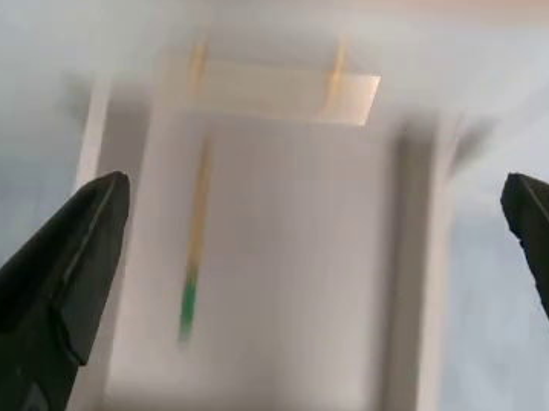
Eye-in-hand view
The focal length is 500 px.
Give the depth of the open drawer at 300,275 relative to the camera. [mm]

Around 620 millimeters

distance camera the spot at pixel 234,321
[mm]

Around 604 millimeters

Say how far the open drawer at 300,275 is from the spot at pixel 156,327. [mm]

Around 183 millimeters

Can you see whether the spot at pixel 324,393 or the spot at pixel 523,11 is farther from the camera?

The spot at pixel 324,393

